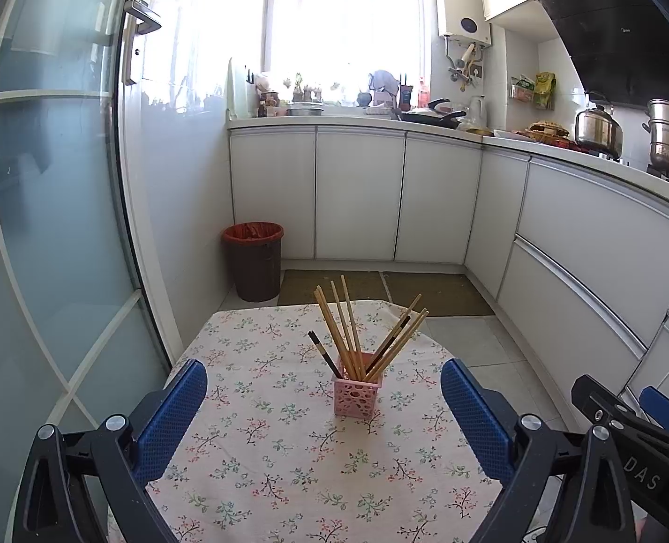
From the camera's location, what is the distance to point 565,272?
710 mm

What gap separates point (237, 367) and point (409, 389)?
1.163 feet

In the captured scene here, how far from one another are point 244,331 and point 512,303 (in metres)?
1.012

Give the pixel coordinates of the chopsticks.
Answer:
(347, 328)

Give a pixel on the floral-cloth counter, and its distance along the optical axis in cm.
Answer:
(279, 487), 33.3 cm

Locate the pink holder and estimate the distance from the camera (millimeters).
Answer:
(356, 397), 437 millimeters

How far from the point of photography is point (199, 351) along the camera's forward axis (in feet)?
1.939

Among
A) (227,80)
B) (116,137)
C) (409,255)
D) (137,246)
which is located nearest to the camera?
(116,137)

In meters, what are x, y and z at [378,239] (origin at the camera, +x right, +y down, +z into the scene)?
(0.218, -0.160, 1.432)

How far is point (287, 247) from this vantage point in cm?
144.2

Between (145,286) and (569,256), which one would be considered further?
(569,256)

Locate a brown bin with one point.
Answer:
[254,261]

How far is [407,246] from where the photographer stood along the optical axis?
1.451 metres

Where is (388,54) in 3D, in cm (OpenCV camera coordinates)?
(37.1, -145.8, 151.7)

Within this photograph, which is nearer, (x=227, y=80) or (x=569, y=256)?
(x=569, y=256)

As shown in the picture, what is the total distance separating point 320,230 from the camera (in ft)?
4.599

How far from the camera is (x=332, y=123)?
115.6 centimetres

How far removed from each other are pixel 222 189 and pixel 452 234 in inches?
45.01

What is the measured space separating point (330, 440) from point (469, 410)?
1.342ft

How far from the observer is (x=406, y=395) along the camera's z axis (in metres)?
0.511

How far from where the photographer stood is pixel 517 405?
0.741 metres
